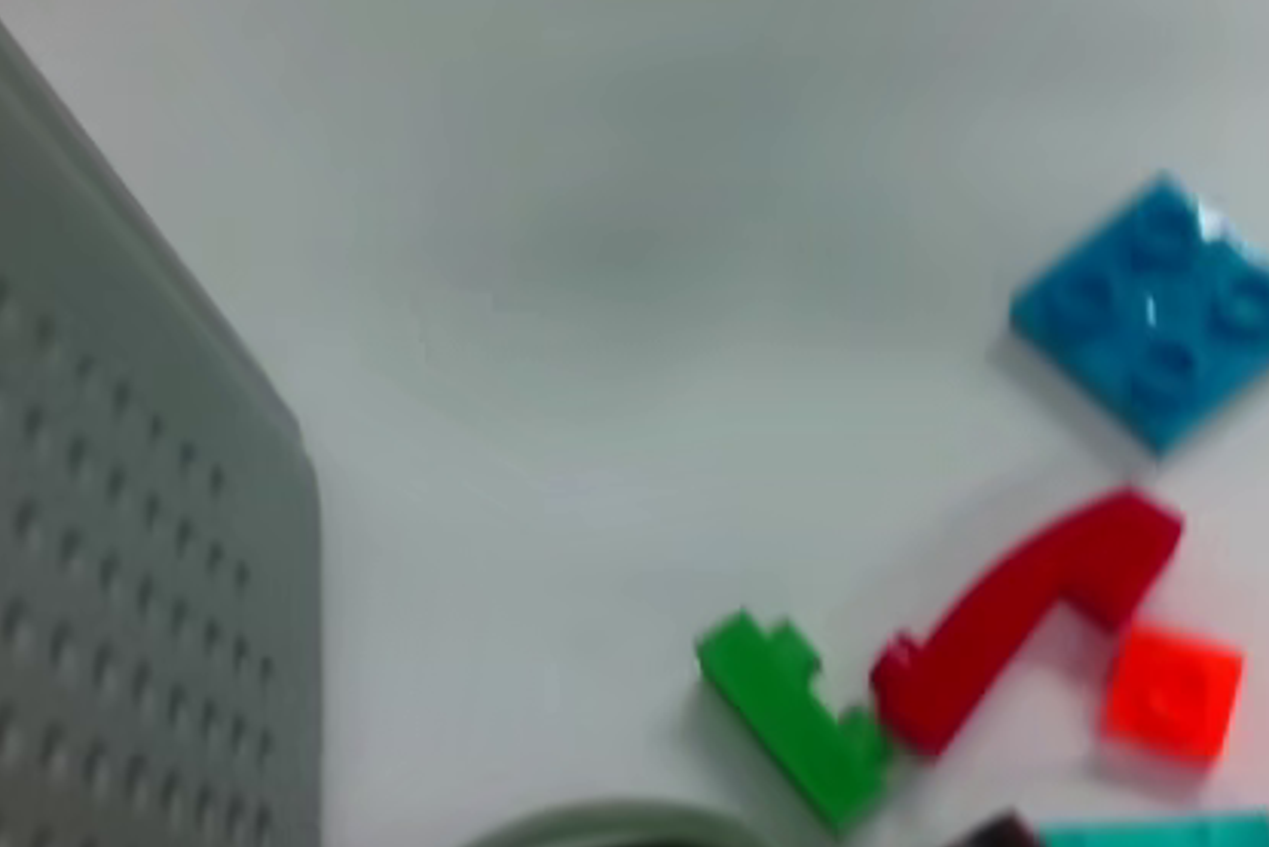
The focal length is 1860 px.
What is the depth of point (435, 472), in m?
0.295
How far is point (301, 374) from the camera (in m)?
0.307
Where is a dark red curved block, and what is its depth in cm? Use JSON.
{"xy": [1105, 551], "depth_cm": 26.1}
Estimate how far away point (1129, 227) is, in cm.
28.1
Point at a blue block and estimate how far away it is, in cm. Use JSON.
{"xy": [1160, 313], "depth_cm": 27.5}
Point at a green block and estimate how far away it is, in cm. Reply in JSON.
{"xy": [759, 668], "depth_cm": 26.1}
